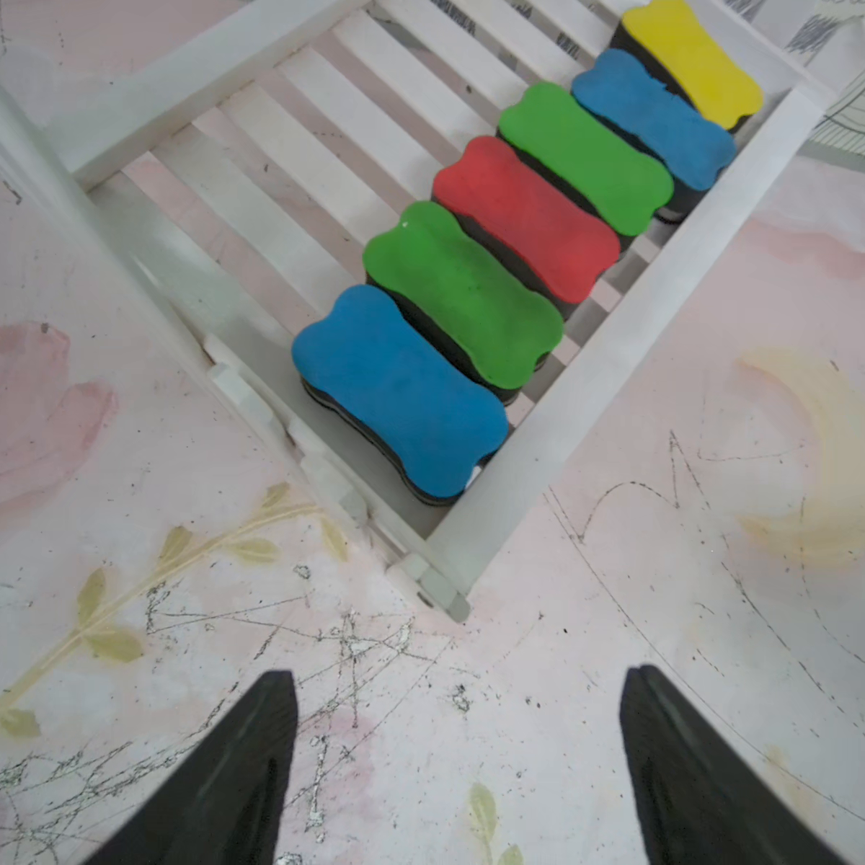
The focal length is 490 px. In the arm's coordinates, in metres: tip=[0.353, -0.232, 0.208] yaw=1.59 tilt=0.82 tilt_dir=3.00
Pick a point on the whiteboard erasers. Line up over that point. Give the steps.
Whiteboard erasers: pixel (525, 216)
Where the gripper would land: (402, 634)
Offset right in the picture ≈ 0.031 m
Offset up in the picture ≈ 0.141 m
Picture right, in the arm's axes = (cos(yaw), sin(yaw)) = (cos(1.59), sin(1.59)) = (-0.019, 1.000)
Picture up, in the arm's axes = (-sin(yaw), cos(yaw)) = (-1.000, -0.019)
Move = offset right × picture right + offset up × picture up = 0.031 × (-0.019, 1.000) + 0.141 × (-1.000, -0.019) = (-0.142, 0.028) m
Goal = tip + move = (0.353, -0.232) + (-0.142, 0.028) = (0.211, -0.204) m
Length of the move = √((-0.142)² + 0.028²) = 0.145 m
Lined up before moving (within 0.02 m)? 0.145 ≥ 0.02, so no
